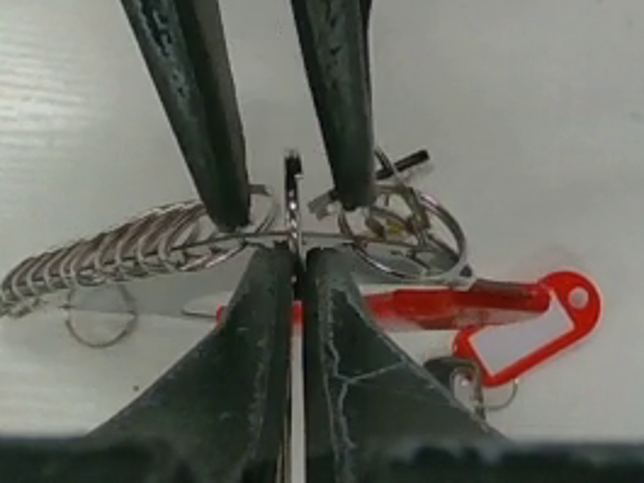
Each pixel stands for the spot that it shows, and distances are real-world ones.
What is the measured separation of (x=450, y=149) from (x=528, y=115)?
3.0 cm

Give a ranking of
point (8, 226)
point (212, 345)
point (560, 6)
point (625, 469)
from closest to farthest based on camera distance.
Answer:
point (625, 469) < point (212, 345) < point (8, 226) < point (560, 6)

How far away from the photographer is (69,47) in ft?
0.942

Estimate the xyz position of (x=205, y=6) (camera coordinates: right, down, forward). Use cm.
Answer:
(-1.5, -3.1, 12.3)

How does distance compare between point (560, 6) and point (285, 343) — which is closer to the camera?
point (285, 343)

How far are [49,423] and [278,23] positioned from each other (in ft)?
0.457

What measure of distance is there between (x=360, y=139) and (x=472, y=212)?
0.185 meters

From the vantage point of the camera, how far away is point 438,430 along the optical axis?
0.081 metres

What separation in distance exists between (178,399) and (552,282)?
0.228 meters

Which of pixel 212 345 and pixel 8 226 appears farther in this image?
pixel 8 226

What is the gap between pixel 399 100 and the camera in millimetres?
303

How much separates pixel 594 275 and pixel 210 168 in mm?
211

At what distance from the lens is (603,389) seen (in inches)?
11.88

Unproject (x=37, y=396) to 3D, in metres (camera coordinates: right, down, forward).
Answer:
(-0.081, 0.044, 0.273)

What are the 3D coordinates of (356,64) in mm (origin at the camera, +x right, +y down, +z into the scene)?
(4, -22, 118)

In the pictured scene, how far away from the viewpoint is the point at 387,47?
1.000 ft

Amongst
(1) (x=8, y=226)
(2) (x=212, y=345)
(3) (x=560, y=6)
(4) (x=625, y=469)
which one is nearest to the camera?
(4) (x=625, y=469)

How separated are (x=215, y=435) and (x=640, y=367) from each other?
0.825 feet

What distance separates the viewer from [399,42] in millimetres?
306

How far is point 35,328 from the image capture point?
10.84 inches

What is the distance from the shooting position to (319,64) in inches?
4.59

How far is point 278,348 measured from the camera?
104 mm

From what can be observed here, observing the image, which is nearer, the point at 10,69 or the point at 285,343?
the point at 285,343
